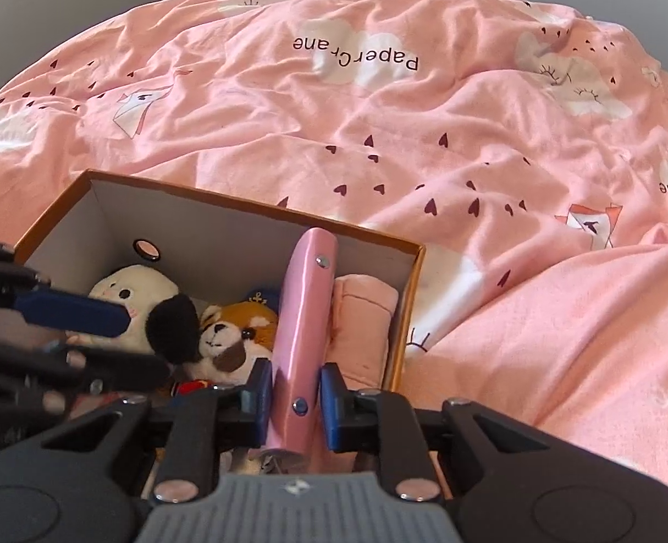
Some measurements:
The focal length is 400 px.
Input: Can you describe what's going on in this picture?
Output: A dark gripper with blue-tipped fingers is holding a shiny pink elongated object over an open box. Inside the box are plush toys and a folded or rolled pink item. The box rests on pink bedding printed with hearts, clouds and foxes.
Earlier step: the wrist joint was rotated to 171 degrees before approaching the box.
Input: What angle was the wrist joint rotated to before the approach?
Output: The wrist joint was rotated to 171 degrees.
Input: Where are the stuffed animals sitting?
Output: The stuffed animals are in the open box with the brown rim.
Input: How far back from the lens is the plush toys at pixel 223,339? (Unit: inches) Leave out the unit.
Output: 9.0
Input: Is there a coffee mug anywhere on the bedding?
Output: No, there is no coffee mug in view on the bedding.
